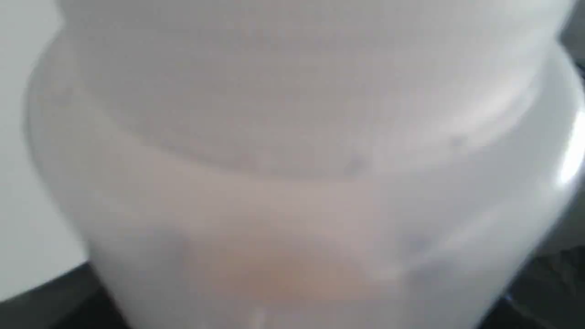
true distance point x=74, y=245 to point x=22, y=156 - 7.2 centimetres.
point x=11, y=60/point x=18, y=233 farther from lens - Point x=11, y=60.
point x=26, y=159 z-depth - 28.4 centimetres.
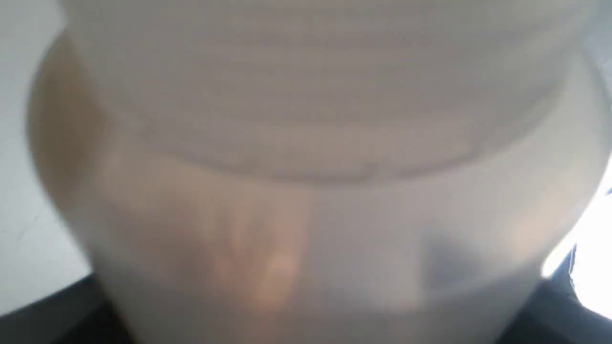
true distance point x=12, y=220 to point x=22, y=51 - 9.8 centimetres.
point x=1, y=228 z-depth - 24.5 centimetres.
